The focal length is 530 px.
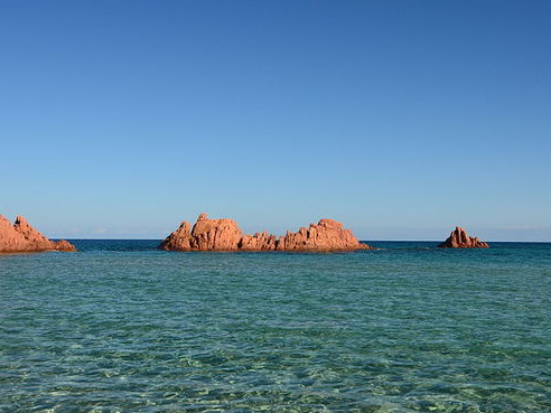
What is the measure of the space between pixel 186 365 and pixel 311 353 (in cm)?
410

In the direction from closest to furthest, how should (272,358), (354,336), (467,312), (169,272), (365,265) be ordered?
1. (272,358)
2. (354,336)
3. (467,312)
4. (169,272)
5. (365,265)

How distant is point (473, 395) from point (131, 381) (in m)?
8.67

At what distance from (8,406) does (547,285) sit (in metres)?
40.8

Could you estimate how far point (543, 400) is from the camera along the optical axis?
38.6 feet

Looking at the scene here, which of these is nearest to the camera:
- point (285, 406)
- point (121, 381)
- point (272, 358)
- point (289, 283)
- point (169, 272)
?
point (285, 406)

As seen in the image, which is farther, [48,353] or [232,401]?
[48,353]

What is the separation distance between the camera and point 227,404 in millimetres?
11893

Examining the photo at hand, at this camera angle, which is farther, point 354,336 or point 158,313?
point 158,313

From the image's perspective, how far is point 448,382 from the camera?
13318mm

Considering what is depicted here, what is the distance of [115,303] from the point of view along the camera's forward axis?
3072 centimetres

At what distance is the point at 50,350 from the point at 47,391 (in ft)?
16.3

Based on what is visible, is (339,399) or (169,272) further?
(169,272)

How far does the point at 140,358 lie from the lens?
16.4 metres

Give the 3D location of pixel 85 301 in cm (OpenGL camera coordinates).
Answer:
(-1114, -570, -3192)

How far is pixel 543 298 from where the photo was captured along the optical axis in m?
32.5

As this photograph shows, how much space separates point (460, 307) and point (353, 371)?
15.9 meters

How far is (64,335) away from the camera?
20.5 m

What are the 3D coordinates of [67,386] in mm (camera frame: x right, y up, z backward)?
(-5167, -4535, -13399)

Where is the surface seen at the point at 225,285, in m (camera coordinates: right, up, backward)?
(-3.95, -6.47, -42.62)

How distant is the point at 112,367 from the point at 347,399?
7.10 metres

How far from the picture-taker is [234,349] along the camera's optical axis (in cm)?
1769

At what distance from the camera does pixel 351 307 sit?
28795mm
